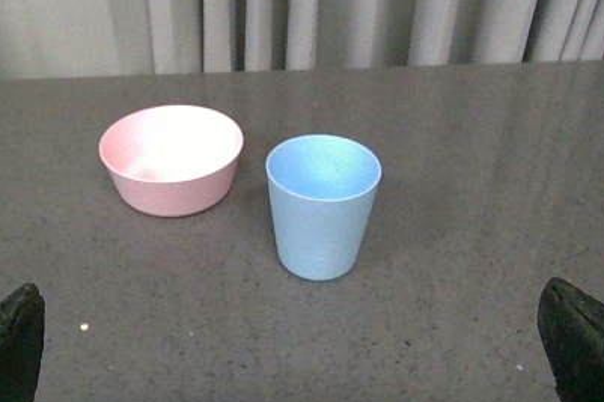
From the camera's view, to reach the cup, which way must the round pink bowl located at <170, 155> travel horizontally?
Answer: Right.
For grasp planning: is the width of the cup less than 3 centimeters?
Answer: No.
